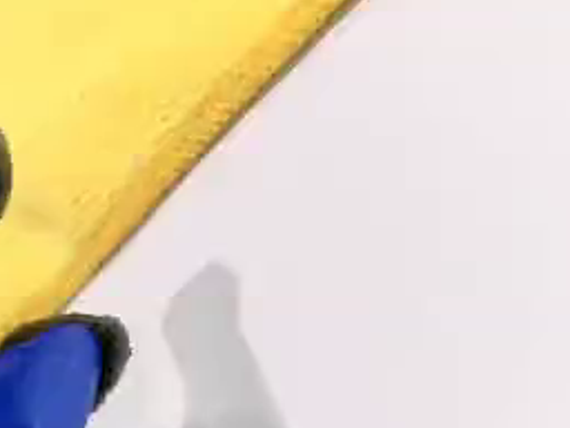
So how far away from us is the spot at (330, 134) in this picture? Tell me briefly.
The spot at (330, 134) sits 15.5 centimetres from the camera.
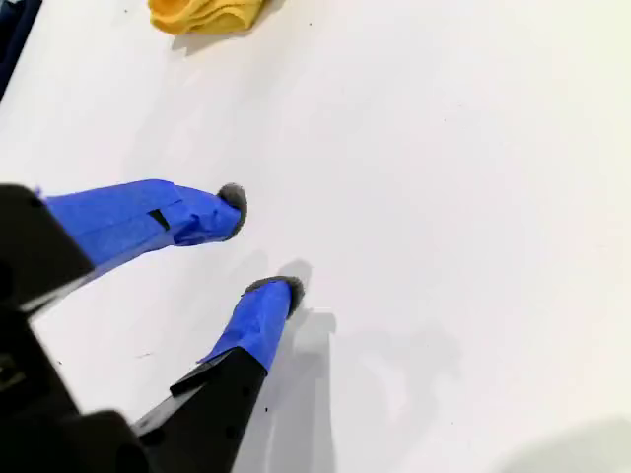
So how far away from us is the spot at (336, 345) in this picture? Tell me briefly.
The spot at (336, 345) sits 15.8 centimetres from the camera.
